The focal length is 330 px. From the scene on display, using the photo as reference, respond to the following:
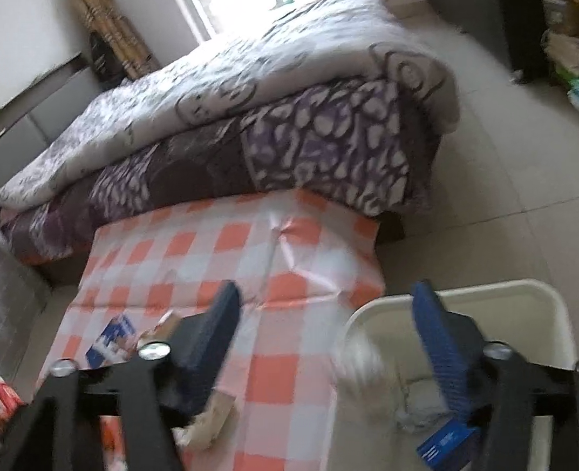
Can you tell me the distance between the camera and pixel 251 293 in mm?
424

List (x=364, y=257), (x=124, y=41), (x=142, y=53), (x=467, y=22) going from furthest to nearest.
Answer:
(x=142, y=53)
(x=124, y=41)
(x=467, y=22)
(x=364, y=257)

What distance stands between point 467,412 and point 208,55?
1550mm

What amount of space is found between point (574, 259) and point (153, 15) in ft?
10.17

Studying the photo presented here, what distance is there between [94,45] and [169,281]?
100.10 inches

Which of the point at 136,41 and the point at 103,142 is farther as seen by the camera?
the point at 136,41

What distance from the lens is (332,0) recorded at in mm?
1193

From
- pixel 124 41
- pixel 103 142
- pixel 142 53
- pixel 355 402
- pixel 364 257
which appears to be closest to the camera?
pixel 355 402

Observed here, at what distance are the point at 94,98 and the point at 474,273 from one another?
2.61 m

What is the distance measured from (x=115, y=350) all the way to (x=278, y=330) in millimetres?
264

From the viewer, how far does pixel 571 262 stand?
46.6cm

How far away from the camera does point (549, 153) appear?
64.4cm

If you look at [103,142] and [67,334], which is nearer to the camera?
[67,334]

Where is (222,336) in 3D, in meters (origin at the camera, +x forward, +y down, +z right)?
(0.102, 0.032, -0.022)

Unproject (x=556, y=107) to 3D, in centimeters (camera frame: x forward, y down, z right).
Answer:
(72.7, -38.4, 82.2)

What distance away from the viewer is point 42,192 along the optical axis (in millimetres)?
1045

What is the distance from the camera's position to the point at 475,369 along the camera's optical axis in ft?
0.23

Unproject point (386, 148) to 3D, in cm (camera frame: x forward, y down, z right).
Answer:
(49.1, -13.4, 15.0)

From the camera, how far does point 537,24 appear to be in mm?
665

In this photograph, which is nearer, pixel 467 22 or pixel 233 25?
pixel 467 22

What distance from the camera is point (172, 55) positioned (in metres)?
2.47

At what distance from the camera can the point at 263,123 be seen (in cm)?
56.3

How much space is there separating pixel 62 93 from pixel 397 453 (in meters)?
2.62
